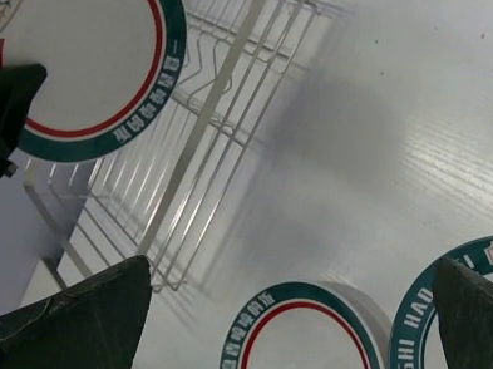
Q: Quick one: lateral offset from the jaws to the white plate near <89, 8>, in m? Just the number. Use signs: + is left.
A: 0.178
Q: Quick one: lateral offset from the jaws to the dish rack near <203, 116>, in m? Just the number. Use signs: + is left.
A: 0.098
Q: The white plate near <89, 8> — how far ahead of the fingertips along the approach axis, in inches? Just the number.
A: 12.0
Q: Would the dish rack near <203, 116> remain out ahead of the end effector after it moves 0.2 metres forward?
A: Yes.
